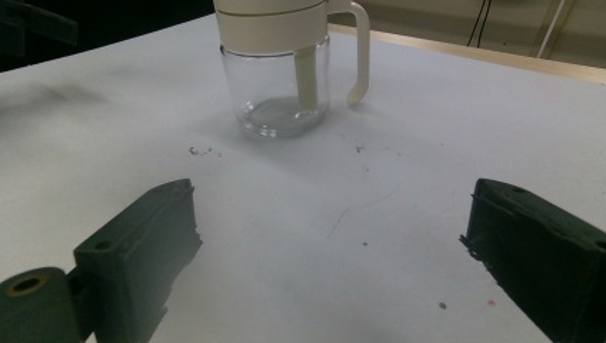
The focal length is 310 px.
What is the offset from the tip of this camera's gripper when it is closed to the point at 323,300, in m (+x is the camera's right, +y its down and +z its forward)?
(0.001, 0.055, 0.035)

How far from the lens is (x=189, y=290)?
0.511 feet

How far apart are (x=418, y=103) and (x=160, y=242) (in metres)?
0.264

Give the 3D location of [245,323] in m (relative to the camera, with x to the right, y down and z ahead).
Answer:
(-0.026, 0.070, 0.141)

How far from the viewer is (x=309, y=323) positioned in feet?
0.458

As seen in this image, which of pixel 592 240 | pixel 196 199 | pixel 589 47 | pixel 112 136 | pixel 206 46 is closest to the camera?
pixel 592 240

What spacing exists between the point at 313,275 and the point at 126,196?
142mm

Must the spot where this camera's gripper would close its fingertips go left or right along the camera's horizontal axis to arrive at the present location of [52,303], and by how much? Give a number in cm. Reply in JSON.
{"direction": "left", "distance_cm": 5.1}

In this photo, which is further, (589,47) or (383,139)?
(589,47)

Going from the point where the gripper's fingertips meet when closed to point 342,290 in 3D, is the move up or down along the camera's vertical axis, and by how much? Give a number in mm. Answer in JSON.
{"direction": "down", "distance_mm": 51}

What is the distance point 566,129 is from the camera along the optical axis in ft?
0.777

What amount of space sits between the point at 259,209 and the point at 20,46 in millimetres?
224

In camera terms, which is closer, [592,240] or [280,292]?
[592,240]

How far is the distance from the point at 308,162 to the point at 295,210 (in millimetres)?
48

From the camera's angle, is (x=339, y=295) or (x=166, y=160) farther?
(x=166, y=160)

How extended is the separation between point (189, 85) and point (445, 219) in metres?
0.296

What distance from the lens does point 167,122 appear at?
0.287 metres

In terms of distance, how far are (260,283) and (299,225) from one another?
42 mm

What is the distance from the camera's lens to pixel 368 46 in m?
0.248

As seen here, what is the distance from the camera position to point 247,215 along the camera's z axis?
0.631 ft

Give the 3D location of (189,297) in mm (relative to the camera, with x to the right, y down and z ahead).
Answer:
(-56, 63, 153)

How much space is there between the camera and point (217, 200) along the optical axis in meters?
0.203

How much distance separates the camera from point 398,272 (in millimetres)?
156

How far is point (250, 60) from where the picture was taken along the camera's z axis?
0.213 metres

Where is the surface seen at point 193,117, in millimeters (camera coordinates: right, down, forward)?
(-102, -50, 290)

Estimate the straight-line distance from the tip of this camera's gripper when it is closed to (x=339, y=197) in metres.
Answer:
0.088

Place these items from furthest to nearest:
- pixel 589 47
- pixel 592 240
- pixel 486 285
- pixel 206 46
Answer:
pixel 589 47, pixel 206 46, pixel 486 285, pixel 592 240
